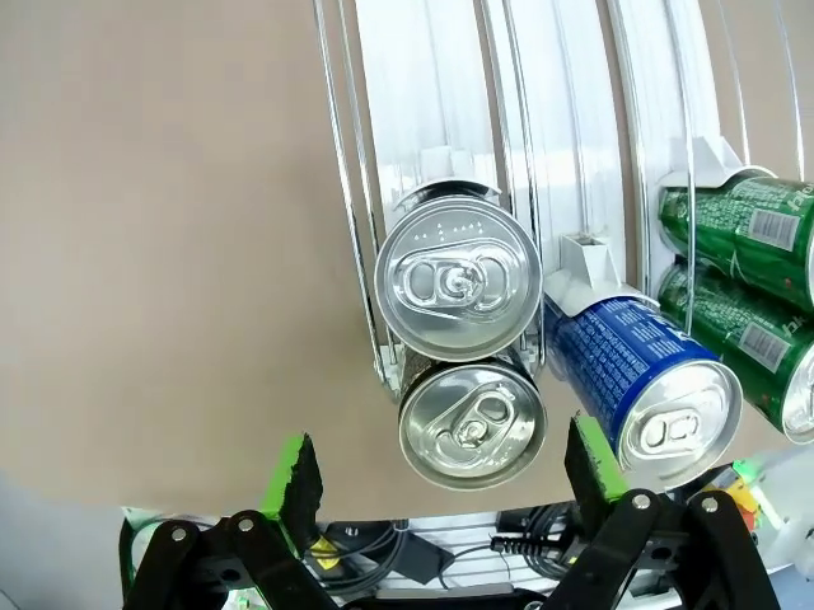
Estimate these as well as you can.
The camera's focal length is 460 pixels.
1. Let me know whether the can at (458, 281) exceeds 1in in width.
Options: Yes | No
Yes
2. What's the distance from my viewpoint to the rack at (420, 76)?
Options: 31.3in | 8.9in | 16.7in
8.9in
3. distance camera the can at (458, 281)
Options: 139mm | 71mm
139mm
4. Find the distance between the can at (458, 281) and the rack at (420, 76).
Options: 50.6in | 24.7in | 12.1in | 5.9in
5.9in
